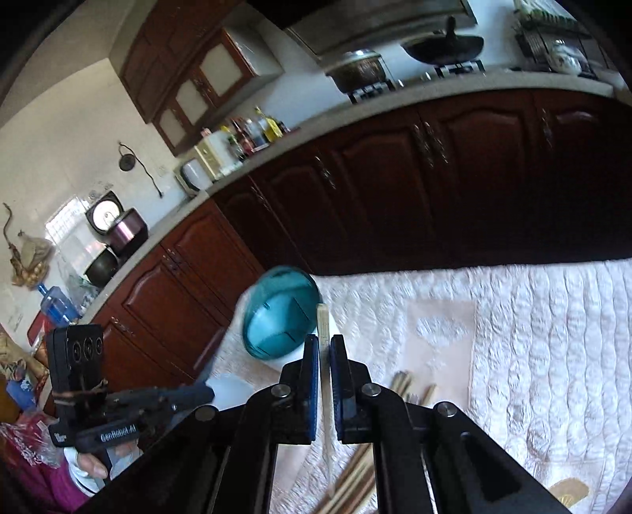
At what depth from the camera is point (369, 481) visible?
0.199 metres

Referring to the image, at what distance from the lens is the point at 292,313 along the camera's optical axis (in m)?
0.346

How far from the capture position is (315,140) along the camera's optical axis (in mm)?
809

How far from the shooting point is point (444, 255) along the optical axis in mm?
934

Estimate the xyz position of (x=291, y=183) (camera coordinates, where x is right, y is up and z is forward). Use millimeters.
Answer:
(-120, 430, 1009)

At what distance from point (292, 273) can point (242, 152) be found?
1.314m

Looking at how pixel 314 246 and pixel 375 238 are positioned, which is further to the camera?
pixel 314 246

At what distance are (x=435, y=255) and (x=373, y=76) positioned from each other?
79.2cm

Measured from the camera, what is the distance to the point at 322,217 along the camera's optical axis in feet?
3.565

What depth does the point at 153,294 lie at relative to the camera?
1042mm

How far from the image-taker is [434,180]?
727mm

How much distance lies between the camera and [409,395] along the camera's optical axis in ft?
0.853

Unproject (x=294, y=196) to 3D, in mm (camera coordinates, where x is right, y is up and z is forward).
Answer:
(-108, 384, 1063)

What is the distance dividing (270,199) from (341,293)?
893mm

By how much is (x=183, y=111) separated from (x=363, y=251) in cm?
153.7

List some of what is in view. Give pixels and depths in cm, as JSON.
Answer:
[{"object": "pale chopstick", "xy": [323, 328], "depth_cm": 12.1}]

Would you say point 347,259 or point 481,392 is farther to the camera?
point 347,259

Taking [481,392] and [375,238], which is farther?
[375,238]
